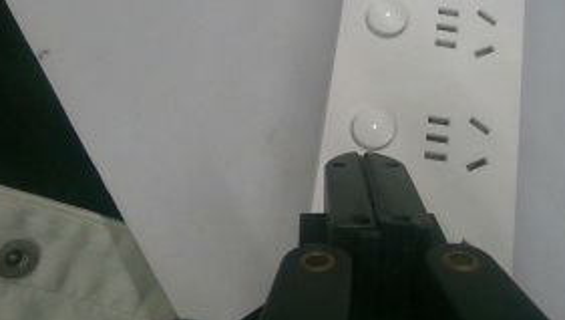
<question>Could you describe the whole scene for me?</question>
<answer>A black two-fingered gripper reaches in from the bottom over a white power strip with round white buttons and groups of slots. The strip lies on a plain pale surface. At the lower left there is some light beige fabric with a round metal snap or rivet, next to a very dark area.</answer>
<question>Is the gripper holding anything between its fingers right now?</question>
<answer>No, it looks empty.</answer>
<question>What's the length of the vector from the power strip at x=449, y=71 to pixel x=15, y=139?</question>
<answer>Roughly 18.3 cm</answer>
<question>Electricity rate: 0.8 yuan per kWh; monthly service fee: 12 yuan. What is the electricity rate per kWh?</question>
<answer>The electricity rate is 0.8 yuan per kWh.</answer>
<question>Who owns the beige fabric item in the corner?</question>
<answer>The photo can't tell me that.</answer>
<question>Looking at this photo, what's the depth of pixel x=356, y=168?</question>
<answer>Roughly 10.8 cm</answer>
